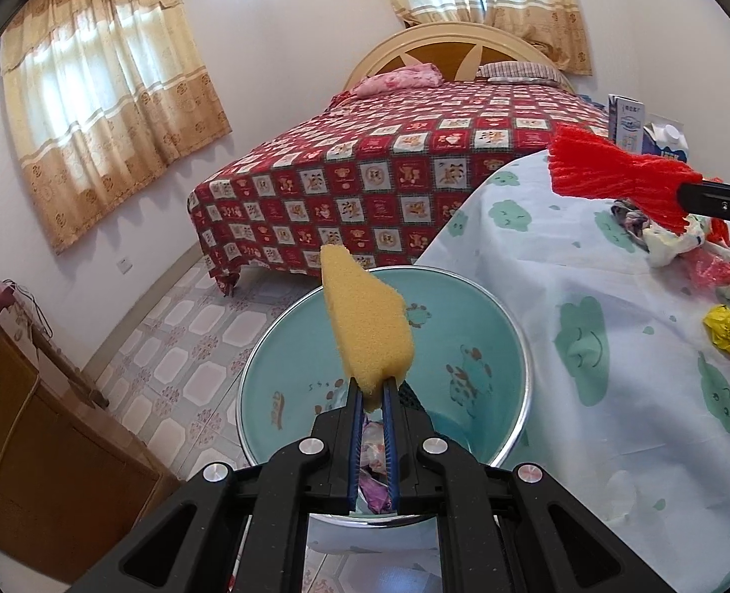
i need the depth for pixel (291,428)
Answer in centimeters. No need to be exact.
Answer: Approx. 27 centimeters.
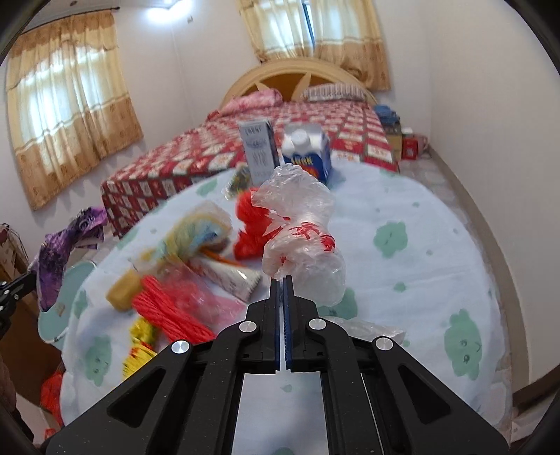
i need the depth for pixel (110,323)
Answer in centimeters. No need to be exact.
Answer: Approx. 19 centimeters.
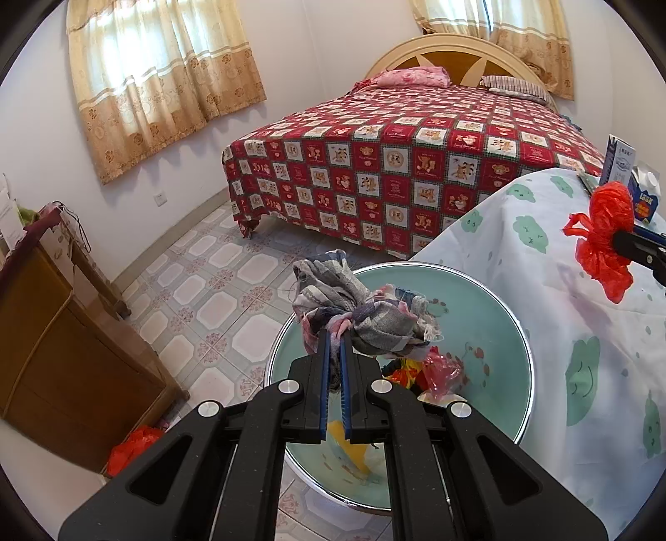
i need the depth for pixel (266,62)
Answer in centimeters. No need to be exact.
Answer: Approx. 172 centimeters.
